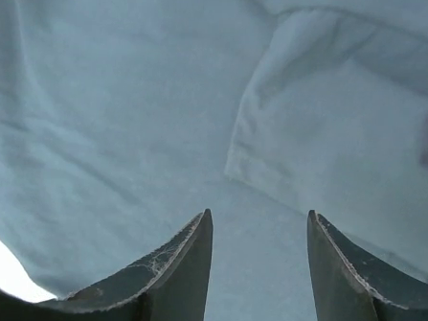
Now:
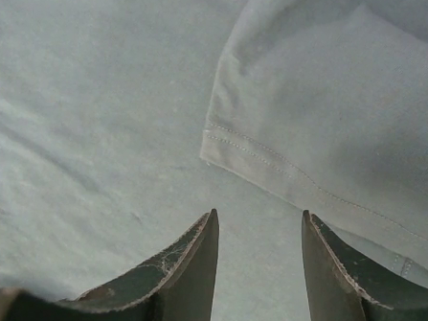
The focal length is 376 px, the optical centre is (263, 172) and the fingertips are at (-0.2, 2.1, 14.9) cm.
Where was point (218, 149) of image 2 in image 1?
[239, 166]
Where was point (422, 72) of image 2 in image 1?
[394, 105]
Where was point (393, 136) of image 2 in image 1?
[374, 154]
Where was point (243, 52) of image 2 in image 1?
[261, 91]
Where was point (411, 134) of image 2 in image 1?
[388, 152]
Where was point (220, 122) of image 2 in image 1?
[242, 145]
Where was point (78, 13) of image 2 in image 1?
[129, 60]
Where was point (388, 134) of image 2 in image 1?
[370, 153]
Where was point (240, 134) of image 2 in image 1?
[257, 155]
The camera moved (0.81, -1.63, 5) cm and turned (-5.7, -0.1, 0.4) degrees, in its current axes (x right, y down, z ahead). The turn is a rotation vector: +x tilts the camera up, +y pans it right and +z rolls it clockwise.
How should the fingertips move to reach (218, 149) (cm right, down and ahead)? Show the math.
Same point in image 1: (239, 166)
Lens distortion: small
Without the rotation = (239, 166) rotated by (5.7, 0.1, -0.4) degrees = (239, 129)
Shift in x = 239 − 218 = 21 px
Pixels from centre = 239 − 263 = -24 px
Depth = (focal length × move right − pixels from centre × move ahead) / shift = (376 × 0.81 − (-24) × 5) / 21 = (304.56 − (-120)) / 21 = 424.56 / 21 = 20.2 cm
Right of the camera = (x − centre x) × depth / focal length = (218 − 263) × 20.2 / 376 = -2.4 cm
Down from the camera = (y − centre y) × depth / focal length = (149 − 172) × 20.2 / 376 = -1.2 cm
Offset = (right, down, depth) − fingertips = (-2.4, -1.2, 20.2) − (-0.2, 2.1, 14.9) = (-2.2, -3.3, 5.3) cm
Would closing now pinch that exact spot? no
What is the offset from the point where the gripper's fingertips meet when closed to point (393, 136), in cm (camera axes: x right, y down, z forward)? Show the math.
Same point in image 1: (374, 154)
Lens distortion: small
Without the rotation = (374, 154) rotated by (5.7, 0.1, -0.4) degrees = (376, 115)
Shift in y = 115 − 136 = -21 px
Pixels from centre = 115 − 172 = -57 px
Depth = (focal length × move down − pixels from centre × move ahead) / shift = (376 × (-1.63) − (-57) × 5) / (-21) = (-612.88 − (-285)) / (-21) = -327.88 / (-21) = 15.6 cm
Right of the camera = (x − centre x) × depth / focal length = (393 − 263) × 15.6 / 376 = 5.4 cm
Down from the camera = (y − centre y) × depth / focal length = (136 − 172) × 15.6 / 376 = -1.5 cm
Offset = (right, down, depth) − fingertips = (5.4, -1.5, 15.6) − (-0.2, 2.1, 14.9) = (5.6, -3.6, 0.7) cm
Would closing now pinch that exact spot? no
